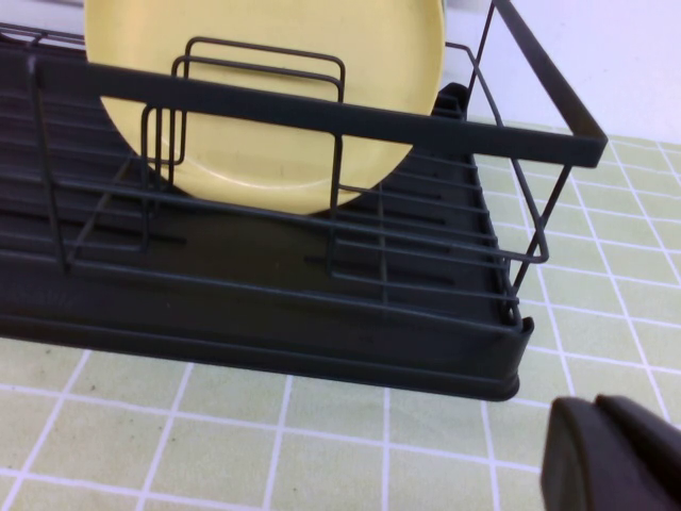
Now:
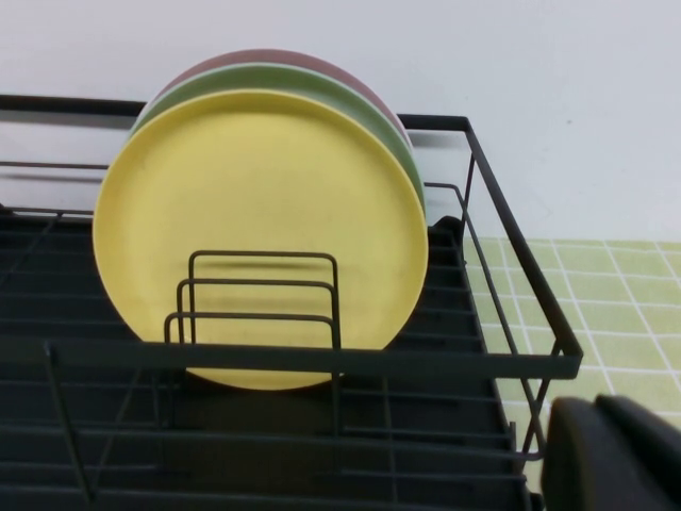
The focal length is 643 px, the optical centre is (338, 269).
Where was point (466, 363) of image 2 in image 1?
[486, 134]
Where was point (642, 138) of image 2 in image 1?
[663, 19]
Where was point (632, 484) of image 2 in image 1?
on the gripper
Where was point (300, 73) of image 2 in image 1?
out of view
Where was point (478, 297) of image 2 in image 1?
[479, 165]
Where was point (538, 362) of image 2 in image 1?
[559, 142]
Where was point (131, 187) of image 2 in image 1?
out of view
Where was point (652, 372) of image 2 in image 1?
[644, 247]
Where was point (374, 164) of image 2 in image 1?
out of view
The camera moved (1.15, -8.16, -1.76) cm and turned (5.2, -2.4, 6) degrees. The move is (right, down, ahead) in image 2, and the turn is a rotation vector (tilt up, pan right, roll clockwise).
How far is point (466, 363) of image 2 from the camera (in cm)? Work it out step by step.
Same point in image 1: (486, 134)
Lens distortion: small
With the camera's turn undone = (486, 134) rotated by (-5.2, 2.4, -6) degrees = (500, 177)
Parallax in y = 177 - 363 = -186 px
Pixels from centre = 177 - 269 = -92 px
Depth = (focal length * move down - pixels from centre * move ahead) / parallax = (643 * (-8.16) - (-92) * (-1.76)) / (-186) = (-5246.88 - 161.92) / (-186) = -5408.8 / (-186) = 29.1 cm
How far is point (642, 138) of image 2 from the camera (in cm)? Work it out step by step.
Same point in image 1: (663, 19)
Lens distortion: small
With the camera's turn undone = (663, 19) rotated by (-5.2, 2.4, -6) degrees = (661, 46)
Parallax in y = 46 - 138 = -92 px
Pixels from centre = 46 - 269 = -223 px
Depth = (focal length * move down - pixels from centre * move ahead) / parallax = (643 * (-8.16) - (-223) * (-1.76)) / (-92) = (-5246.88 - 392.48) / (-92) = -5639.36 / (-92) = 61.3 cm
